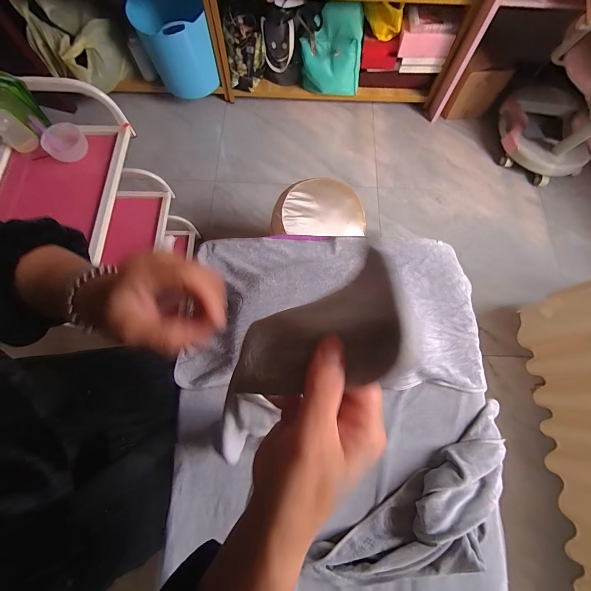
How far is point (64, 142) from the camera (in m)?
0.770
